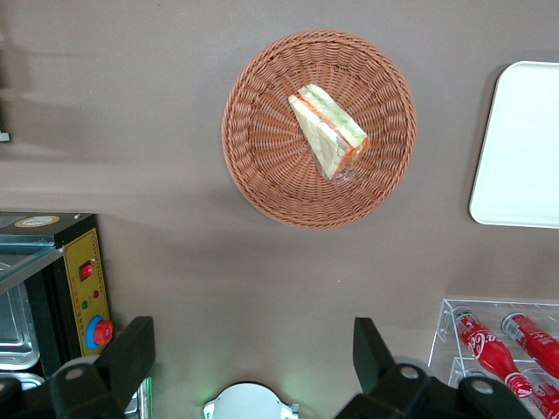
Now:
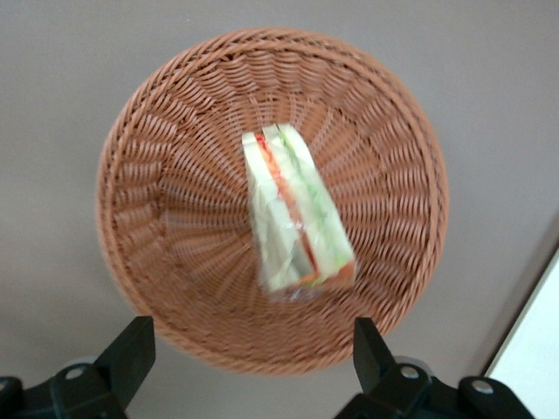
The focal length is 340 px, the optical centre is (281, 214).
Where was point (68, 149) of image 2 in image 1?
[193, 140]
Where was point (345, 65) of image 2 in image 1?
[333, 41]
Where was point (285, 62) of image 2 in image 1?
[300, 50]
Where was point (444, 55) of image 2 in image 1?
[387, 11]
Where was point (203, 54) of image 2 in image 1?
[258, 61]
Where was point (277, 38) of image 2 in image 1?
[294, 40]
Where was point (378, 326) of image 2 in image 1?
[394, 178]
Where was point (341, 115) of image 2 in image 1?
[338, 68]
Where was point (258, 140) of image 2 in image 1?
[298, 97]
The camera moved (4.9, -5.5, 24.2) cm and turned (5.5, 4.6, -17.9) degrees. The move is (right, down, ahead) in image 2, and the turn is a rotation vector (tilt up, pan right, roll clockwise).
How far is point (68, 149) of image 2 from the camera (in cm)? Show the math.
Match in image 1: (193, 140)
Lens distortion: small
Without the rotation = (193, 140) rotated by (-5.5, -4.6, 17.9) degrees = (188, 144)
Parallax in x = 188 - 68 = 120 px
Pixels from centre = 188 - 281 = -93 px
Depth = (focal length * move right - pixels from centre * move ahead) / parallax = (340 * 4.9 - (-93) * 24.2) / 120 = (1666 - (-2250.6)) / 120 = 3916.6 / 120 = 32.6 cm
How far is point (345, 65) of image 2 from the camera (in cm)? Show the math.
Match in image 1: (333, 41)
Lens distortion: small
Without the rotation = (333, 41) rotated by (-5.5, -4.6, 17.9) degrees = (347, 100)
Parallax in y = 100 - 65 = 35 px
Pixels from centre = 100 - 214 = -114 px
Depth = (focal length * move down - pixels from centre * move ahead) / parallax = (340 * (-5.5) - (-114) * 24.2) / 35 = (-1870 - (-2758.8)) / 35 = 888.8 / 35 = 25.4 cm
